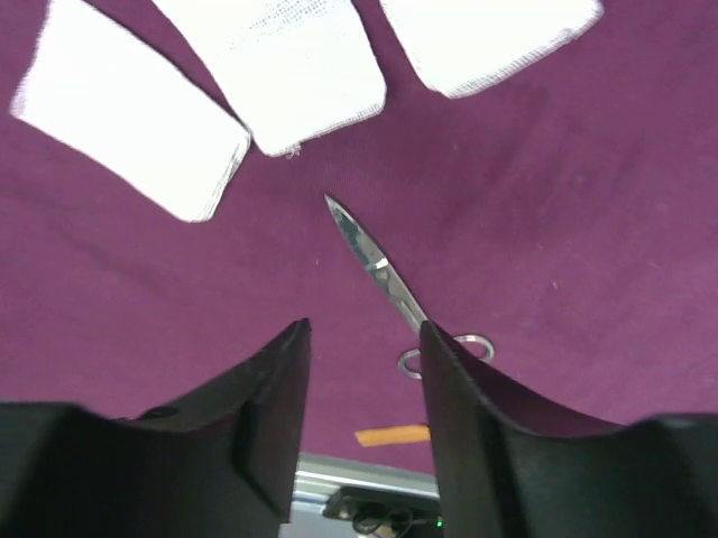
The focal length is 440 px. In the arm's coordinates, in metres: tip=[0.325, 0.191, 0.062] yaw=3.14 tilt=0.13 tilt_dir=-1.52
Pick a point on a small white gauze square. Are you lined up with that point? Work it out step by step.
Small white gauze square: pixel (465, 45)
Where the gripper would land: (365, 246)
Gap right in the picture ≈ 0.028 m
Gap up in the picture ≈ 0.079 m
Picture right, in the arm's axes = (cos(yaw), sin(yaw)) = (cos(3.14), sin(3.14)) = (-1.000, 0.002)
Picture up, in the arm's axes = (-sin(yaw), cos(yaw)) = (-0.002, -1.000)
Move = gap right · picture right + gap up · picture up = 0.028 · (-1.000, 0.002) + 0.079 · (-0.002, -1.000) = (-0.028, -0.079) m
New position = tip + move = (0.325, 0.191) + (-0.028, -0.079) = (0.297, 0.112) m
Distance to move = √((-0.028)² + (-0.079)²) = 0.084 m
Lined up (within 0.02 m)? 0.084 ≥ 0.02, so no
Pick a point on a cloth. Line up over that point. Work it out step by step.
Cloth: pixel (95, 90)
Where the gripper would land: (365, 246)
Gap right in the picture ≈ -0.084 m
Gap up in the picture ≈ 0.066 m
Picture right, in the arm's axes = (cos(yaw), sin(yaw)) = (cos(3.14), sin(3.14)) = (-1.000, 0.002)
Picture up, in the arm's axes = (-sin(yaw), cos(yaw)) = (-0.002, -1.000)
Move = gap right · picture right + gap up · picture up = -0.084 · (-1.000, 0.002) + 0.066 · (-0.002, -1.000) = (0.084, -0.066) m
New position = tip + move = (0.325, 0.191) + (0.084, -0.066) = (0.409, 0.125) m
Distance to move = √(0.084² + (-0.066)²) = 0.107 m
Lined up already (within 0.02 m)? 0.107 ≥ 0.02, so no
